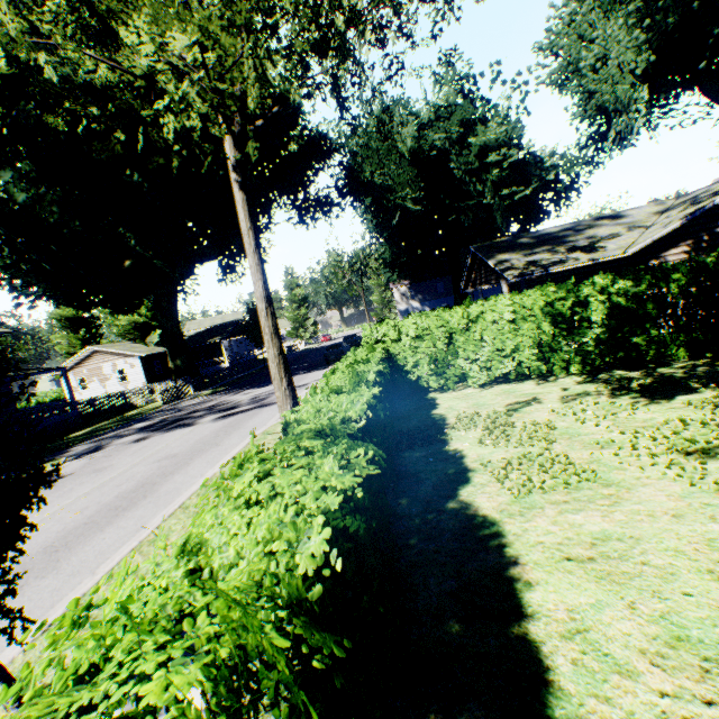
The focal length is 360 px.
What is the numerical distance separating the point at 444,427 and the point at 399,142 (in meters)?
33.7

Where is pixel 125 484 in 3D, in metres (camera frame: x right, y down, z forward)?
(-7.04, 3.76, 10.80)

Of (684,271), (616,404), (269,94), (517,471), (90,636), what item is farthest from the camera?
(269,94)

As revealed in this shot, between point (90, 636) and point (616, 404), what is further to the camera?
point (616, 404)

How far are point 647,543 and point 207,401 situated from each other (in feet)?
80.0

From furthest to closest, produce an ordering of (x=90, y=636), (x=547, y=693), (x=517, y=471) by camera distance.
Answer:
(x=517, y=471), (x=547, y=693), (x=90, y=636)

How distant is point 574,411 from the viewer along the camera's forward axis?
28.9 ft

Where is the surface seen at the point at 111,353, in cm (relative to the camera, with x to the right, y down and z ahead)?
(-2801, -70, 4066)

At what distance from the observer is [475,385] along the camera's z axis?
12.2m

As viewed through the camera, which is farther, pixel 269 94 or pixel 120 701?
pixel 269 94

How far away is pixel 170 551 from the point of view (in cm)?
632

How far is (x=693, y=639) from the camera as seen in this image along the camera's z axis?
10.4 feet

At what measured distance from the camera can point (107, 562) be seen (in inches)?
261

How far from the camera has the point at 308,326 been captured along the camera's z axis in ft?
235

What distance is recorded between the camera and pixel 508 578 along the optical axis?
14.0 ft

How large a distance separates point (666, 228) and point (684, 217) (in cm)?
71

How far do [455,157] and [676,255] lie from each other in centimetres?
2633

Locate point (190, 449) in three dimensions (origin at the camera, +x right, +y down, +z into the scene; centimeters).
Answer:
(-616, 330, 1310)

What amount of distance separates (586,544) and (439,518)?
1995mm

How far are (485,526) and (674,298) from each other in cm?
968

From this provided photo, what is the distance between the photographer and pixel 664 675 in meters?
2.94

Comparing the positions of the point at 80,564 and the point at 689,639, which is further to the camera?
the point at 80,564

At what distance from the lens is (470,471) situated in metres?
7.01
